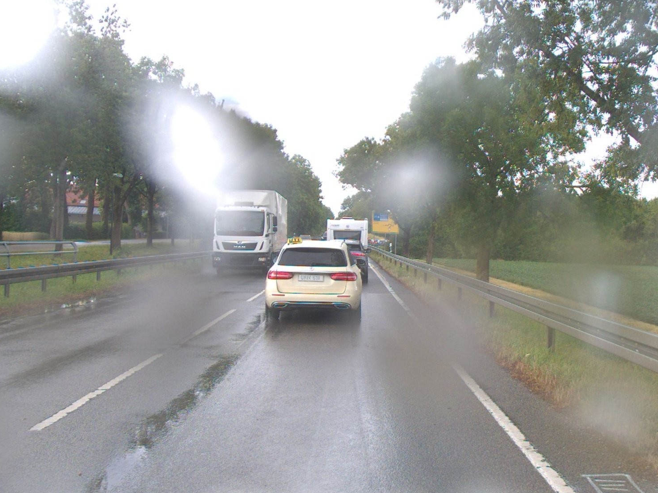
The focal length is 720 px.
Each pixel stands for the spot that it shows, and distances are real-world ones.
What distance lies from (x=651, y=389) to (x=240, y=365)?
465 centimetres

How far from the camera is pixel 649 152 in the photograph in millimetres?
10085

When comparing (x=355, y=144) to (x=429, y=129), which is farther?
(x=355, y=144)

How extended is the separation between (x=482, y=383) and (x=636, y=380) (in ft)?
5.26

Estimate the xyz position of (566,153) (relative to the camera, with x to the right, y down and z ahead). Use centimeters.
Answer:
(891, -333, 2652)

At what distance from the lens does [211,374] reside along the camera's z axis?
26.5ft

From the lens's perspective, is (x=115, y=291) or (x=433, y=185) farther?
(x=433, y=185)

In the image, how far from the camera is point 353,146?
69.3 metres

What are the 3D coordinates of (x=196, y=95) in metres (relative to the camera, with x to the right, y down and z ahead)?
(-9.63, -10.53, 52.88)

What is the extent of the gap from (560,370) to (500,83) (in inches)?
799

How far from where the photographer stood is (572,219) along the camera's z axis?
3192cm

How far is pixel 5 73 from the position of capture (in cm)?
3675

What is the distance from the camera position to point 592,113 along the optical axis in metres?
12.7

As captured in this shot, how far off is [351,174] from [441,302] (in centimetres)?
5230

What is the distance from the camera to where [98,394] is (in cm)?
706

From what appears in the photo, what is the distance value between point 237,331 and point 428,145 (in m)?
16.4

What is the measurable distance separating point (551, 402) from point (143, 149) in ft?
137

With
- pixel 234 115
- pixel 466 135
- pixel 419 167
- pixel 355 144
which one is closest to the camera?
pixel 466 135

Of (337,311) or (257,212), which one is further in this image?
(257,212)

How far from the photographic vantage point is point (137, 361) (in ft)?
29.4

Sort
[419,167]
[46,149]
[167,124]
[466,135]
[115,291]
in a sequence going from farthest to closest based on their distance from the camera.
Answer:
[167,124] → [46,149] → [419,167] → [466,135] → [115,291]

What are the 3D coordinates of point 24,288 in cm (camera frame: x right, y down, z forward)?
(-721, 96, 1743)

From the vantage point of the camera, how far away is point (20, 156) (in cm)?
3563
